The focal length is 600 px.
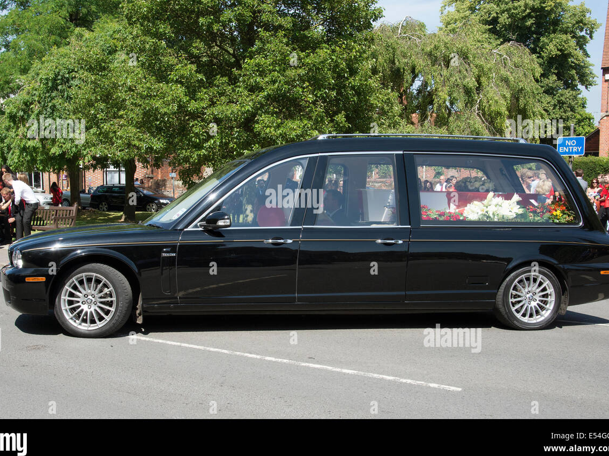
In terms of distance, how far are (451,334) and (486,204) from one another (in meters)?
1.52

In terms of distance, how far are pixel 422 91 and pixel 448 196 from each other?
1976cm

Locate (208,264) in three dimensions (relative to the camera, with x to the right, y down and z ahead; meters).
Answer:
(-0.96, 0.37, 6.05)

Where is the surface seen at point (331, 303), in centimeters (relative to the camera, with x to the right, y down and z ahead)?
(28, 78, 628)

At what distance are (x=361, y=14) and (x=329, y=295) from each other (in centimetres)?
1125

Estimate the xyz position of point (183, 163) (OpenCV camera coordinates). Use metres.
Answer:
(-3.38, -1.81, 16.79)

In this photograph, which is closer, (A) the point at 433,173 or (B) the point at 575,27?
(A) the point at 433,173

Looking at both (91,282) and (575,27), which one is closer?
(91,282)

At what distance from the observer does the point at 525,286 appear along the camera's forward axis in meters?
6.73

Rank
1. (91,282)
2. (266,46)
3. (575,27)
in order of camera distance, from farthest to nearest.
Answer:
(575,27)
(266,46)
(91,282)

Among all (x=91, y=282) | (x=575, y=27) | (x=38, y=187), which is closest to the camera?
(x=91, y=282)

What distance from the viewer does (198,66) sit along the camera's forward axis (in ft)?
51.4

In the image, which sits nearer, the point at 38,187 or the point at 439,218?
the point at 439,218

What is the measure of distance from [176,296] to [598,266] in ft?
15.3

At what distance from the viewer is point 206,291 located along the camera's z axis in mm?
6086

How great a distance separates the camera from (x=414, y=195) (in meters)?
6.57

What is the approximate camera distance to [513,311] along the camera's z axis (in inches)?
265

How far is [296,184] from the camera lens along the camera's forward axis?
642cm

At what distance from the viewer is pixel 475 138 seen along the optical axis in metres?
7.13

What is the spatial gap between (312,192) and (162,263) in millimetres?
1724

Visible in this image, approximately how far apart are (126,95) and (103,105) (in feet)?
9.41

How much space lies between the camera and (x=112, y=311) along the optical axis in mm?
6075

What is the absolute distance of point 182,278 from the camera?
19.8 feet
